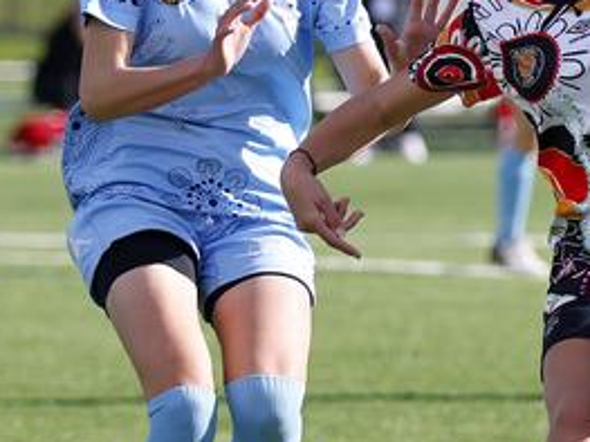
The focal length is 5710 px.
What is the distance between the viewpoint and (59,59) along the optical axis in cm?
4859

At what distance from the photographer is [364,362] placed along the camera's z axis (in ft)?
76.1

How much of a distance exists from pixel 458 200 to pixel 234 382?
29.6 m

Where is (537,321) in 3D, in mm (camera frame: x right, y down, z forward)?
(1104, 460, 26029)

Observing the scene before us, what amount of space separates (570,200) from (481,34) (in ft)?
1.24

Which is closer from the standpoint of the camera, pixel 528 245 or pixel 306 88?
pixel 306 88

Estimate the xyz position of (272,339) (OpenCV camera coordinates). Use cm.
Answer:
(-5, 25, 1189)

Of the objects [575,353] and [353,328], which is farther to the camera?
[353,328]

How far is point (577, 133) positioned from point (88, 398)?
999 cm

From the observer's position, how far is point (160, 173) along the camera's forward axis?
39.9 ft

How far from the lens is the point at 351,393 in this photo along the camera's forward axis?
21359 millimetres

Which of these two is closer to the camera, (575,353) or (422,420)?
(575,353)

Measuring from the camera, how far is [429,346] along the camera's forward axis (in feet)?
79.7

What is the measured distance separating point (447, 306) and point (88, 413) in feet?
23.7

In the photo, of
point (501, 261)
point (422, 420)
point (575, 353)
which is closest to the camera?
point (575, 353)

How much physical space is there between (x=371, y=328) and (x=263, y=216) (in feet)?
43.4

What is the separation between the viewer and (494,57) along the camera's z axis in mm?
11362

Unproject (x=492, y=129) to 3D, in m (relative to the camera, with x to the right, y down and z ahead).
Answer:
(2.07, -0.96, 59.78)

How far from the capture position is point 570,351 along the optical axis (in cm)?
1127

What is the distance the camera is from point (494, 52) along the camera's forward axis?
11362 millimetres

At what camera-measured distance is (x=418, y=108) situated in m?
11.5

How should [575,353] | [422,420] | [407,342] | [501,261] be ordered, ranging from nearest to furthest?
[575,353] < [422,420] < [407,342] < [501,261]

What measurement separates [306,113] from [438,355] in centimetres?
1093
